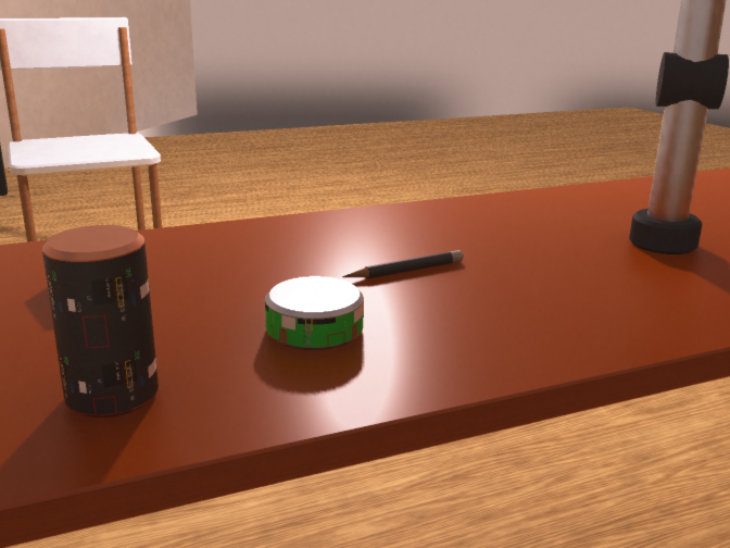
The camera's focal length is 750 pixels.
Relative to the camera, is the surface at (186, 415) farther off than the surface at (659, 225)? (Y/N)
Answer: N
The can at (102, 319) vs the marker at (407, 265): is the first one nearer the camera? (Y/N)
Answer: Y
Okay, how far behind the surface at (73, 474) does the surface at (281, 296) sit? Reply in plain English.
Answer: by 17.7 cm
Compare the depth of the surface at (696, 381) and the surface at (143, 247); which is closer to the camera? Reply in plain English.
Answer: Closer: the surface at (143, 247)
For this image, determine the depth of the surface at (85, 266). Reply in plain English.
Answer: The surface at (85, 266) sits about 47.0 cm away.
